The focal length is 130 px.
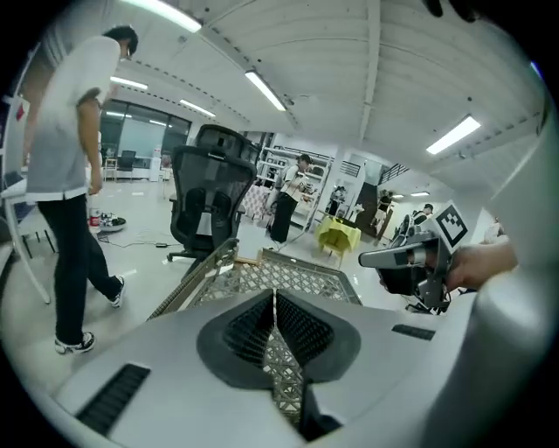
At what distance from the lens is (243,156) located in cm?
76.4

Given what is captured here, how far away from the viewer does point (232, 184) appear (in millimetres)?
809

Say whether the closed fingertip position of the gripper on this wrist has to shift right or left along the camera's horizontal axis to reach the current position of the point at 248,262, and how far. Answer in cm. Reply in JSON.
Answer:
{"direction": "left", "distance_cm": 11.9}

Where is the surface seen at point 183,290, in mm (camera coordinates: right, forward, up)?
(-248, 287, -178)

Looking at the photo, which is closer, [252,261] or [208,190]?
[252,261]

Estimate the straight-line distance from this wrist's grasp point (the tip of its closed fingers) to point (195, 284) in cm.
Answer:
35.8

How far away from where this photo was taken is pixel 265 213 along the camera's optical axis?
2.486m

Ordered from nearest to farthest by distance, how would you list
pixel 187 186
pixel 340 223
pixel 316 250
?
pixel 187 186 → pixel 340 223 → pixel 316 250

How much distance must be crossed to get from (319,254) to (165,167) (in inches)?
224.39

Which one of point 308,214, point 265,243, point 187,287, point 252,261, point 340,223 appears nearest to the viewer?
point 187,287

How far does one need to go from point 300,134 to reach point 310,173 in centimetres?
148.2

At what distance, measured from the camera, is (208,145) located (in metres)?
0.616

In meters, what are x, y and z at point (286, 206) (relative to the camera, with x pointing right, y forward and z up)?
(0.168, 2.169, 0.303)

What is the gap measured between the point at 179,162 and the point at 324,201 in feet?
11.794

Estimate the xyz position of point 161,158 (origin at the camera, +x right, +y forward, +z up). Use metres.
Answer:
(-4.098, 3.485, 2.322)

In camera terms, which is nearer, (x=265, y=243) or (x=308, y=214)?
(x=265, y=243)

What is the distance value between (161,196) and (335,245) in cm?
404.5

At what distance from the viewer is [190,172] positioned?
0.670 metres

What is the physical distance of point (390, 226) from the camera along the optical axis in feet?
14.715

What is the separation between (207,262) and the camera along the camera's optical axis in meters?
0.420

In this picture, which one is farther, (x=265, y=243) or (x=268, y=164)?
(x=268, y=164)

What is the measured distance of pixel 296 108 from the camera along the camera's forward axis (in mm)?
2585

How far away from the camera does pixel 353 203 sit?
497.9 cm

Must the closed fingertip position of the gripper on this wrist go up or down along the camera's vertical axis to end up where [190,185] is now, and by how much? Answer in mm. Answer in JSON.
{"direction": "up", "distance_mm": 298}

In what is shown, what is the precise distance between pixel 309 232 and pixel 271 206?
153.8 cm

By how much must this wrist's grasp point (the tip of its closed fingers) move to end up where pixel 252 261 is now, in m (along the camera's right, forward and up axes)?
(-0.102, 0.393, -0.092)

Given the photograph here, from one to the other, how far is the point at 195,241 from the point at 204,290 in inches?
23.71
